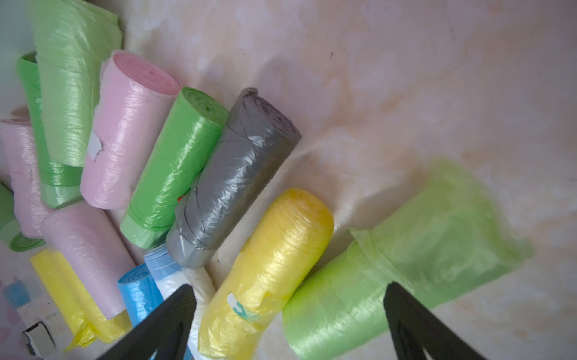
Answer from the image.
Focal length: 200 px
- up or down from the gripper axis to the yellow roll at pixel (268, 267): down
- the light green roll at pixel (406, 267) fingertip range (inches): 2.5
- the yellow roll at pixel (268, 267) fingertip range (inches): 1.7
